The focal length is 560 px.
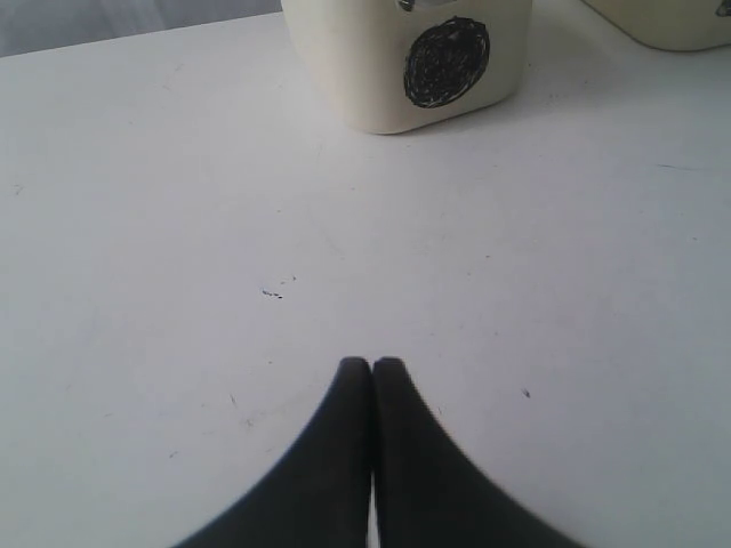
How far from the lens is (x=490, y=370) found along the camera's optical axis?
259 millimetres

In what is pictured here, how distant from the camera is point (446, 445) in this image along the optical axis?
83 mm

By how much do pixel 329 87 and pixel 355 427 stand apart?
0.367 m

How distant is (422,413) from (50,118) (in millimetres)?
520

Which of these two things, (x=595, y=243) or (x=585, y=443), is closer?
(x=585, y=443)

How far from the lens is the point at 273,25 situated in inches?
23.96

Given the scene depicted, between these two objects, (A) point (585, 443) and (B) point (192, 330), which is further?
(B) point (192, 330)

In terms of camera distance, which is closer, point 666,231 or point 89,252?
point 666,231

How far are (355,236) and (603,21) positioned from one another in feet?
1.215

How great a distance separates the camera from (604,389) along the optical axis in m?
0.246

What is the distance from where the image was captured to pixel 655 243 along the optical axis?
0.311m

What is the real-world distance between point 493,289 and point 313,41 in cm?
23.1

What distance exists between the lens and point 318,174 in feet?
1.307

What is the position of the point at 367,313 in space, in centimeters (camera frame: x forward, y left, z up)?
(29.4, -0.2, -3.4)

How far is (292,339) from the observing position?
0.286 metres

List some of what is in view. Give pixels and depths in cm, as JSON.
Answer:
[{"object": "circle bin", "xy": [411, 63], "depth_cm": 37.3}]

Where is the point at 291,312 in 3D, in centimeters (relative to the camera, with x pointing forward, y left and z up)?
(30.0, 3.8, -3.4)

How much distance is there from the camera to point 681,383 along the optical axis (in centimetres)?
24.5
